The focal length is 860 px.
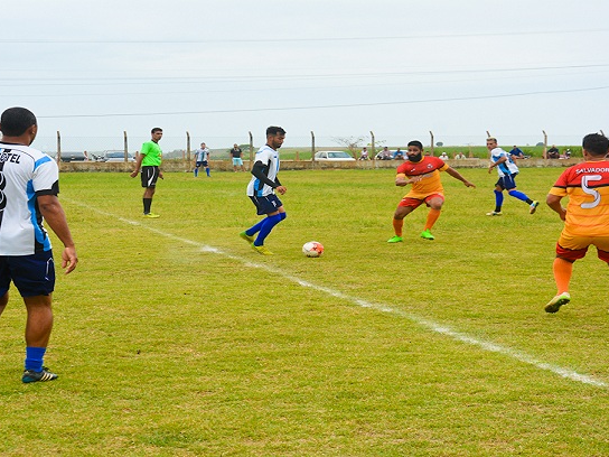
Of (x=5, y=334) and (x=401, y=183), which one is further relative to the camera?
(x=401, y=183)

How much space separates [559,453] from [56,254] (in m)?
9.50

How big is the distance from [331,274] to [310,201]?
12.7 metres

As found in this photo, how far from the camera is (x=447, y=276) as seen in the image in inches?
395

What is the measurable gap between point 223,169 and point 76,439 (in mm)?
45495

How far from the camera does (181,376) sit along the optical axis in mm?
5568

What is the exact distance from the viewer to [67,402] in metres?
5.06

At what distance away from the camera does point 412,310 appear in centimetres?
782

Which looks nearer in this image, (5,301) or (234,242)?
(5,301)

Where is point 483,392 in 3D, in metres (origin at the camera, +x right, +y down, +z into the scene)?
(1.08, 0.99, 5.16)

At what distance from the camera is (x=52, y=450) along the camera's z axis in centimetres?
423

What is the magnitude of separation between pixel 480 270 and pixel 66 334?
5496mm

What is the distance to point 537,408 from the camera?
4851 mm

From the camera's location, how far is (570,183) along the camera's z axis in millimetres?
7727

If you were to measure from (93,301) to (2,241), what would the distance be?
10.3ft

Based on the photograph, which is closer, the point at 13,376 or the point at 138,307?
the point at 13,376

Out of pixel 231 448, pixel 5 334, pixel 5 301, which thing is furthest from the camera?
pixel 5 334

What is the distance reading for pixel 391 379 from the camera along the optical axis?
548cm

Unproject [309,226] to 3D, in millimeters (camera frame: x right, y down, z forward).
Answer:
(96, -32, 16328)

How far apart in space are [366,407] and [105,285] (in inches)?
202

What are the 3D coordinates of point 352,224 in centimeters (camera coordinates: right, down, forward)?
(93, -8, 1671)

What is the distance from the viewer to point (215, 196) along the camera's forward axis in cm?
2431

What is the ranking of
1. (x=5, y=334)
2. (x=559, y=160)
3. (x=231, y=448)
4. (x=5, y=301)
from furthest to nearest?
(x=559, y=160)
(x=5, y=334)
(x=5, y=301)
(x=231, y=448)
